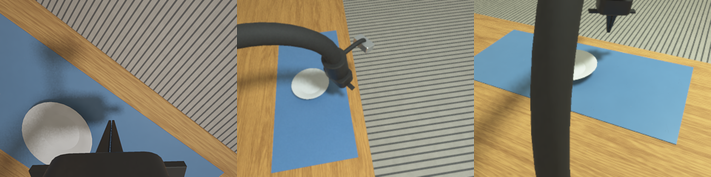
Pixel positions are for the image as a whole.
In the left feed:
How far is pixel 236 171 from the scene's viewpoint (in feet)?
0.783

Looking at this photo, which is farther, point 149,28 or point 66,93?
point 149,28

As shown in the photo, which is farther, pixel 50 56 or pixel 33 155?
pixel 33 155

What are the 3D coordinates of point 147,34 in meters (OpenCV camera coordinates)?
(0.232, -0.438, 0.947)

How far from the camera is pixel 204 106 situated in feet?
3.333

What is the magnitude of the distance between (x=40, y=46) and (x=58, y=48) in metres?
0.036

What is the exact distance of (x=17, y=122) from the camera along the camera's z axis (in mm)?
270

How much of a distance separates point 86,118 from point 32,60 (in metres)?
0.159

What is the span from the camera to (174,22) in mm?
908

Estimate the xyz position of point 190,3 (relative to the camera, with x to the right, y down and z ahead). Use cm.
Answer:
(53.2, -63.4, 87.1)

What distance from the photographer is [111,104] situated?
0.774 ft

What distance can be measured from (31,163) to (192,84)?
1.112 m

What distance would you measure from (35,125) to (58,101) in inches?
2.96

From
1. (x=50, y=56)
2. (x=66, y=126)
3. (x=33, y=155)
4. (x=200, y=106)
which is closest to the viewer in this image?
(x=50, y=56)

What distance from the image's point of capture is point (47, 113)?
0.807ft

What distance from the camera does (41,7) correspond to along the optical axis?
0.214m

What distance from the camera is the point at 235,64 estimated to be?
0.922 meters
